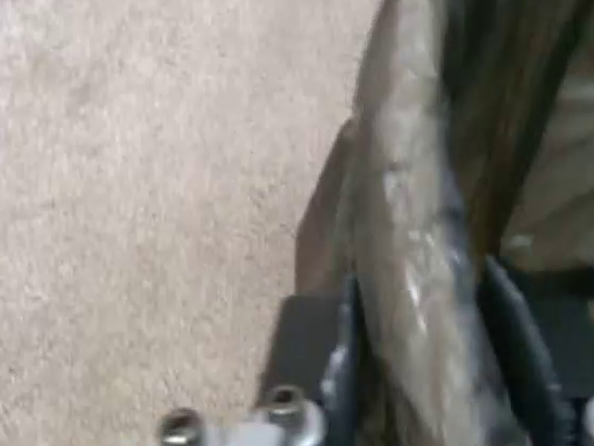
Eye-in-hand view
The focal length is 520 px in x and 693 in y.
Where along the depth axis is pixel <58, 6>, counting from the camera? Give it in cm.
It's 38.8 cm away.
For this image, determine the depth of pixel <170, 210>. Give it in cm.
It's about 35.3 cm away.
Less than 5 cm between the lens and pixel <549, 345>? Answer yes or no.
no
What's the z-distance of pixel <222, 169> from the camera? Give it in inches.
Around 15.0 in.
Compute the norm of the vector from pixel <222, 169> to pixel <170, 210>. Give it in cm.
Best guess: 4.6 cm.
